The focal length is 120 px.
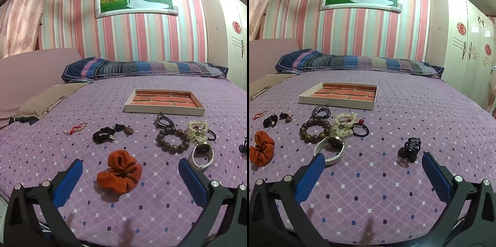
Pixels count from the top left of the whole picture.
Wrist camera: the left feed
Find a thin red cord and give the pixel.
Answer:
[74,129]

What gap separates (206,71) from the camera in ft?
3.73

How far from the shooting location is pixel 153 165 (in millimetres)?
253

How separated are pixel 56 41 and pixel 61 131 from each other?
164.3 cm

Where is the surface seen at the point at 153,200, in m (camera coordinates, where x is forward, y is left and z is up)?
(0.187, -0.055, -0.150)

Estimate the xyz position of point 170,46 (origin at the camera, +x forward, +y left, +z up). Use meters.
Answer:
(1.520, -0.753, 1.270)

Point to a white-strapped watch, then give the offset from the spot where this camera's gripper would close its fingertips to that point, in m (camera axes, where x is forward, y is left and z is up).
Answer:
[203,153], offset (0.120, -0.204, -0.044)

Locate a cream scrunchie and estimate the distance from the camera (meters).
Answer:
(197,131), 0.303 meters

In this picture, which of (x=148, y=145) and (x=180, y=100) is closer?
(x=148, y=145)

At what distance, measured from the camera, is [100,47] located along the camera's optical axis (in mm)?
1662

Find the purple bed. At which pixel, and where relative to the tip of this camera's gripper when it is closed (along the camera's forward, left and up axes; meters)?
(148, 199), offset (0.060, -0.040, -0.112)

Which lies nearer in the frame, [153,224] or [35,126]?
[153,224]

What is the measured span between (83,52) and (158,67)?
1393 mm

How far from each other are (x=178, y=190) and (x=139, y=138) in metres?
0.18

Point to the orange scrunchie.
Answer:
[120, 170]

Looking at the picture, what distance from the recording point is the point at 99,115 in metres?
0.48

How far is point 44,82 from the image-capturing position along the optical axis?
99.4 cm

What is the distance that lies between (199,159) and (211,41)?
2151 mm

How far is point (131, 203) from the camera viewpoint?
0.621ft

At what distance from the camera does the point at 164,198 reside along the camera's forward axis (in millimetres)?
185

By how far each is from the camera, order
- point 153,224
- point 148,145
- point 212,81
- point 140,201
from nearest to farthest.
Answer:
point 153,224, point 140,201, point 148,145, point 212,81

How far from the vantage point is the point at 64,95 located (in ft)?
2.72

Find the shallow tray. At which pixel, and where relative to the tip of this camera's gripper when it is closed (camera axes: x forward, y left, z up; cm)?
[165, 110], offset (31.3, -15.7, 8.9)
